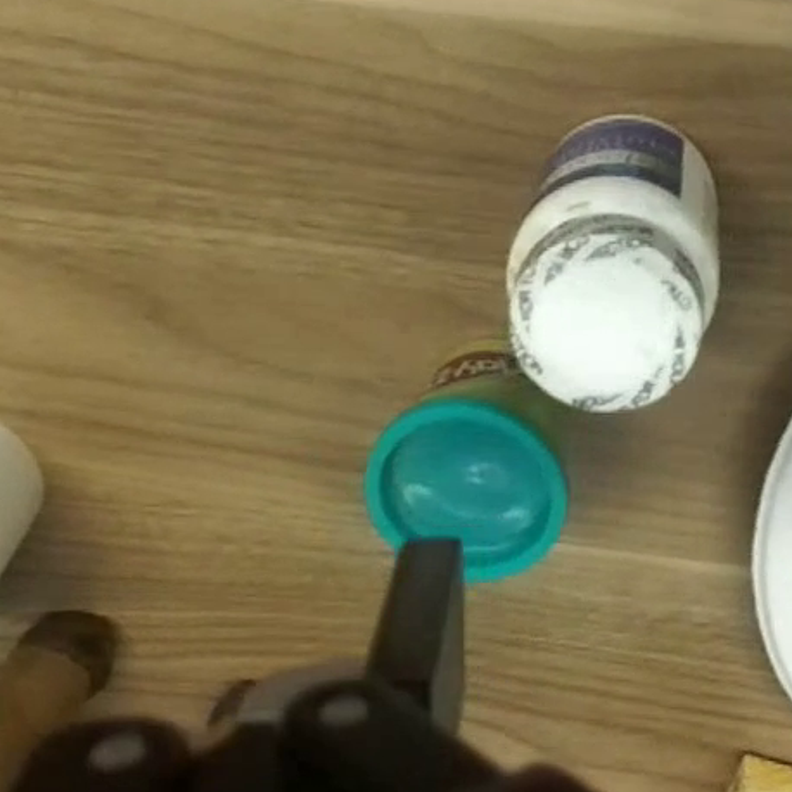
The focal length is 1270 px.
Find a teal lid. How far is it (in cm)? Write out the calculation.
Pixel: (464, 483)
Endpoints: (376, 446), (561, 527)
Span in pixels = sqrt((561 - 376)^2 + (527 - 446)^2) = 202 px
Physical span: about 5.0 cm
Depth = focal length * physical span / span in pixels = 1270 * 5.0 / 202 = 31.4 cm
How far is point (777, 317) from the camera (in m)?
0.34
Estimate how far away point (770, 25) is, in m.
0.31
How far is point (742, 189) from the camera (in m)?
0.33
